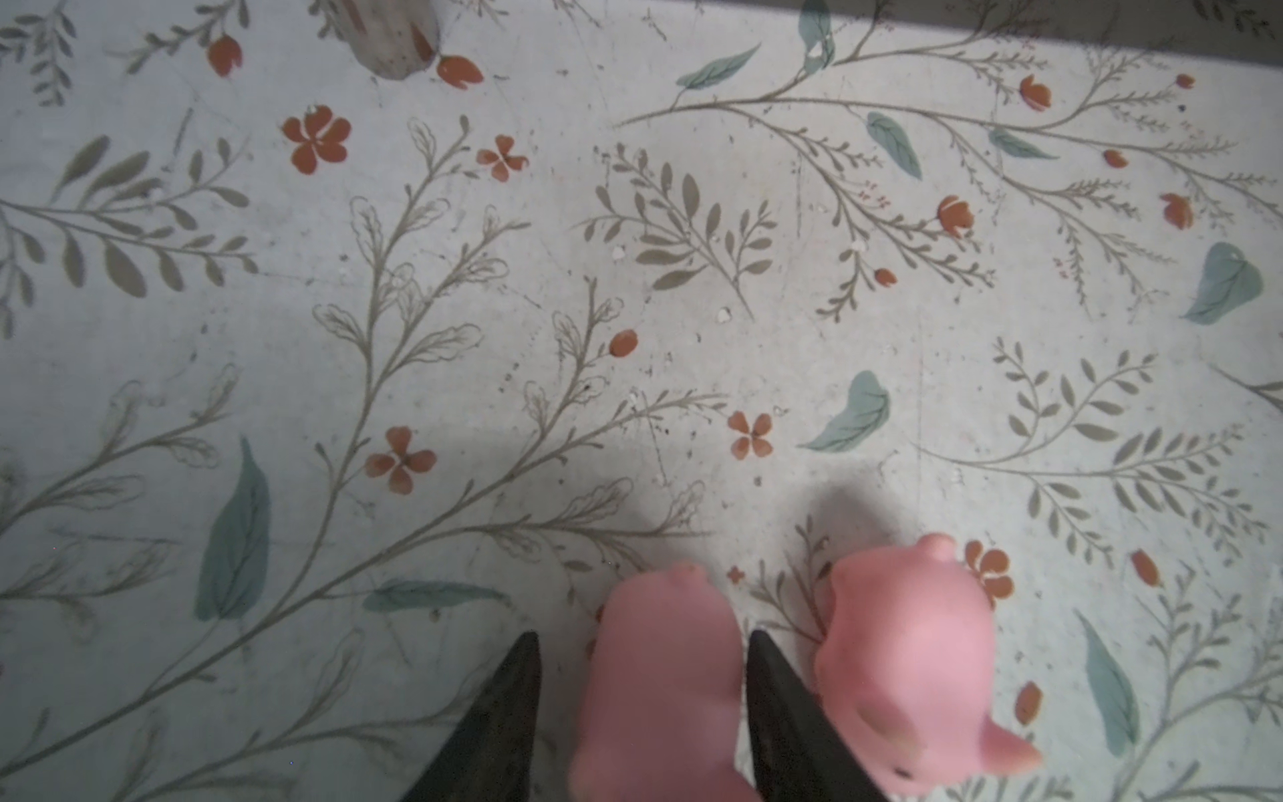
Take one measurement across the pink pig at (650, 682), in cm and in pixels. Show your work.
Real size ≈ 2.8 cm
Endpoints: (588, 682), (742, 682)
Size in the image = 742 - 588 = 154 px
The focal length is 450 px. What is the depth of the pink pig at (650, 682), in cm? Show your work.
Depth = focal length * real size / size in the image = 450 * 2.8 / 154 = 8.2 cm
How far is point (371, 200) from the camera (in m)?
0.112
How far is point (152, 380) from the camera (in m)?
0.100
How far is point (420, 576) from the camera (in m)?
0.100
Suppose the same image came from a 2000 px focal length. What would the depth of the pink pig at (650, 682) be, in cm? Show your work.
Depth = focal length * real size / size in the image = 2000 * 2.8 / 154 = 36.4 cm
